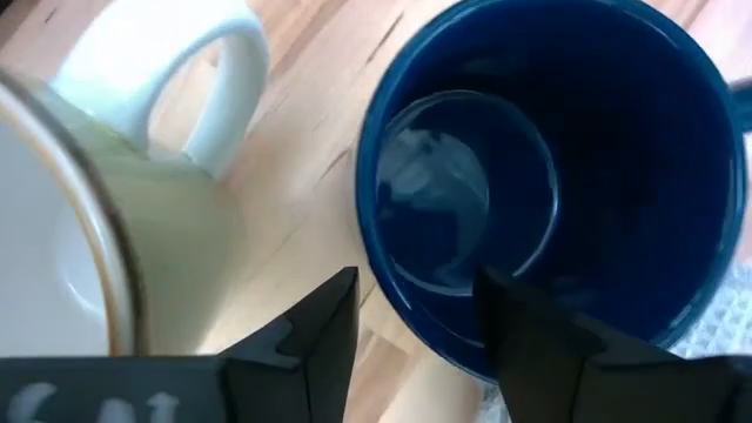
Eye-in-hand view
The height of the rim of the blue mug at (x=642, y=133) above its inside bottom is 72 mm.
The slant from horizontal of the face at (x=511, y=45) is 84°.
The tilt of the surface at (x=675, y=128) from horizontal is 81°.
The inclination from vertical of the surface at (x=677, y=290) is 9°.
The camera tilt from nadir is 8°.
